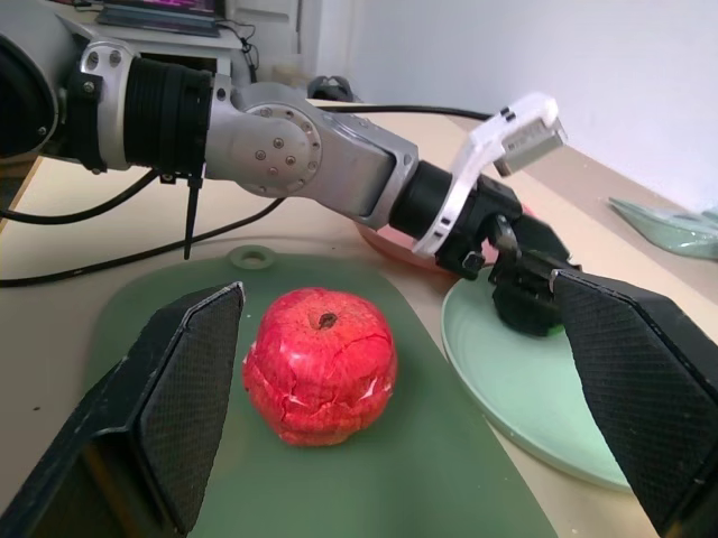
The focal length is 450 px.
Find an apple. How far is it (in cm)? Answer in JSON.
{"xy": [320, 363], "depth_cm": 19.0}
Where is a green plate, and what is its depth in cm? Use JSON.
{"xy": [522, 378], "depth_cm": 28.3}
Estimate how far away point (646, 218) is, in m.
0.511
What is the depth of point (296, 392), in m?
0.191
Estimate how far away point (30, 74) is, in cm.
18.7
